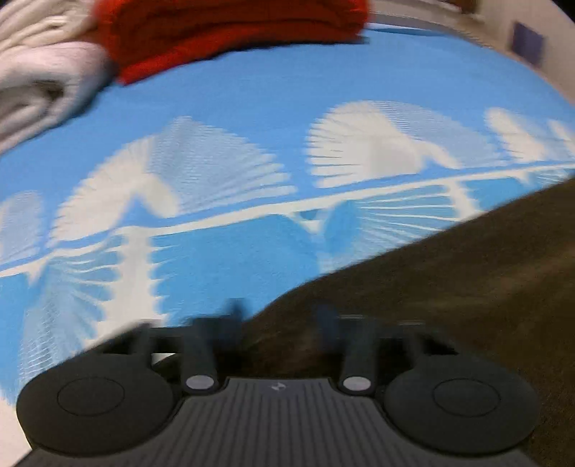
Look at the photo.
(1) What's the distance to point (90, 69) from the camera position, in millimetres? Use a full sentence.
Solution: The camera is separated from point (90, 69) by 328 millimetres.
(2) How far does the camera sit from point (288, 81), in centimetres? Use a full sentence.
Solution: Point (288, 81) appears at a camera distance of 34.5 centimetres.
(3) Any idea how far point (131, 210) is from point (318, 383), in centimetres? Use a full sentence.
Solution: From point (131, 210) to point (318, 383) it is 22.8 centimetres.
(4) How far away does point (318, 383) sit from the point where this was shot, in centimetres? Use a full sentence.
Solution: In this image, the depth of point (318, 383) is roughly 6.1 centimetres.
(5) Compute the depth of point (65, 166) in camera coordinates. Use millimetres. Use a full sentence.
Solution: From where the picture was taken, point (65, 166) is about 276 millimetres away.
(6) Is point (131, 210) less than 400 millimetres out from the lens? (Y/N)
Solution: Y
